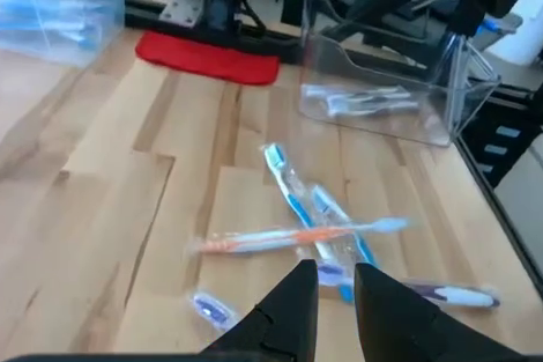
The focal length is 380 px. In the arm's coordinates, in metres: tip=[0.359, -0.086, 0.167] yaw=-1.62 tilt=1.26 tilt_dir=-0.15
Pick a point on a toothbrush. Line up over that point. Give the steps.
Toothbrush: at (254, 242)
Where the gripper would land: below the image
Error right in the image ≈ -0.013 m
Error up in the image ≈ 0.153 m
Image right, in the arm's axes = (cos(yaw), sin(yaw)) = (cos(-1.62), sin(-1.62)) = (-0.049, -0.999)
Image up, in the arm's axes = (-sin(yaw), cos(yaw)) = (0.999, -0.049)
Move = error right × image right + error up × image up = -0.013 × (-0.049, -0.999) + 0.153 × (0.999, -0.049) = (0.153, 0.005) m
Goal = tip + move = (0.359, -0.086) + (0.153, 0.005) = (0.512, -0.081) m
Length of the move = √(0.153² + 0.005²) = 0.153 m
Lined up before moving (within 0.02 m)? 0.153 ≥ 0.02, so no
